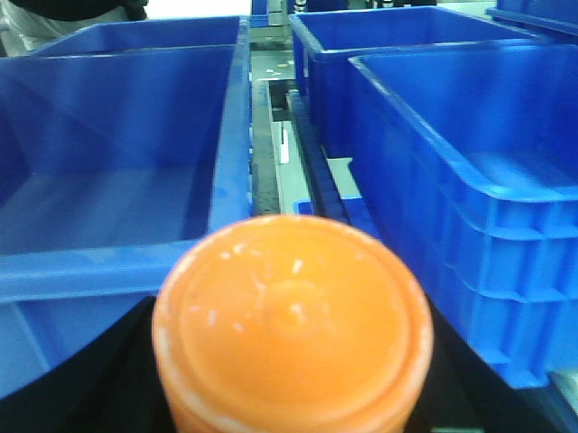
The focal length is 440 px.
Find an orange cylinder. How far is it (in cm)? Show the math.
Position in the image: (291, 311)
Endpoints: (153, 323), (432, 323)
Size in pixels = 432 - 153 = 279 px
Real size ~ 5.1 cm
Distance from the camera = focal length * real size / size in pixels = 440 * 5.1 / 279 = 8.0 cm
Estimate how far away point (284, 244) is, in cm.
9.2
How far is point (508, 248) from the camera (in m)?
0.27
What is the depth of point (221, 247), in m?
0.09
